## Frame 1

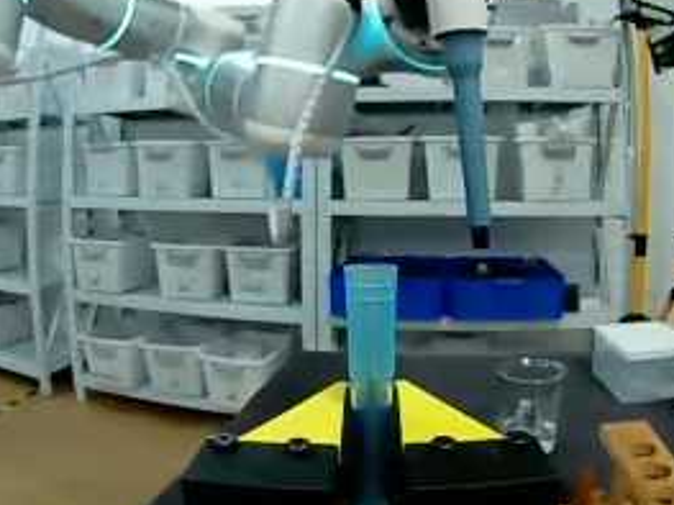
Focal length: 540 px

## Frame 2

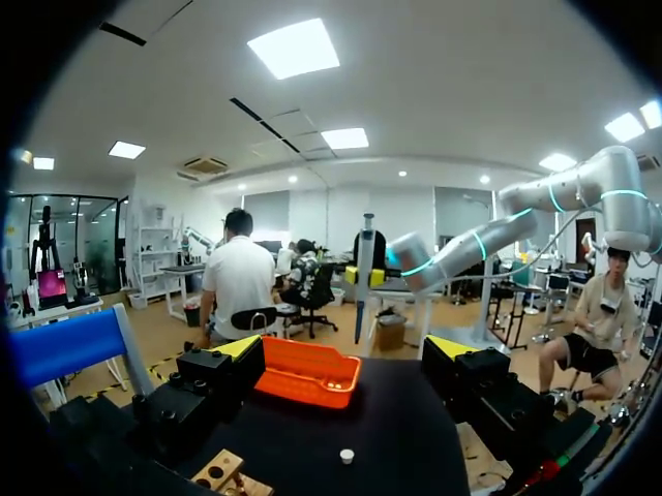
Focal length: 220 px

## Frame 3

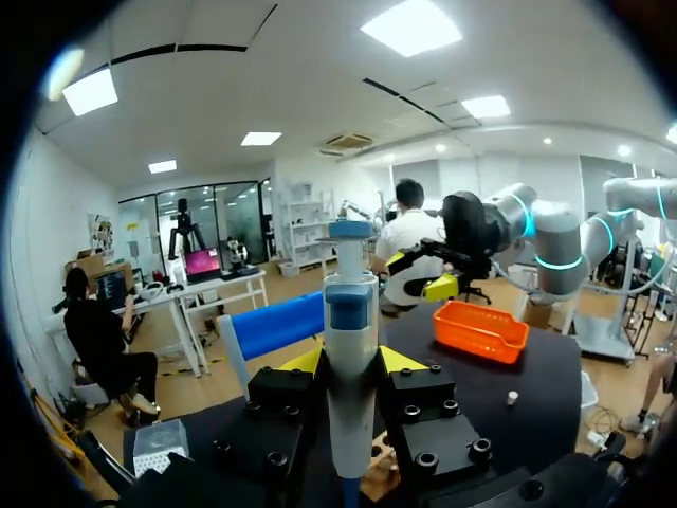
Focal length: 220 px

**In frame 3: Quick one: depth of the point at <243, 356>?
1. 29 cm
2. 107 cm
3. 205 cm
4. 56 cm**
1. 29 cm

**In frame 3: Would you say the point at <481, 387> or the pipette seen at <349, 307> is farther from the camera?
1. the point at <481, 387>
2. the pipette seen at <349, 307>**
1. the point at <481, 387>

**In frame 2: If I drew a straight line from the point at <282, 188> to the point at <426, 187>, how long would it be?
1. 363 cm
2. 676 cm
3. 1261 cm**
1. 363 cm

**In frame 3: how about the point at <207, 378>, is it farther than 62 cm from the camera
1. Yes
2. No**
1. Yes

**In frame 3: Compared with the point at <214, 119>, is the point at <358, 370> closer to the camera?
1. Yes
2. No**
1. Yes

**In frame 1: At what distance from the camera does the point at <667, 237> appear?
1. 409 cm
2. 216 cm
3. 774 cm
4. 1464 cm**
2. 216 cm

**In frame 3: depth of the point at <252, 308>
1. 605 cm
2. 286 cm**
2. 286 cm

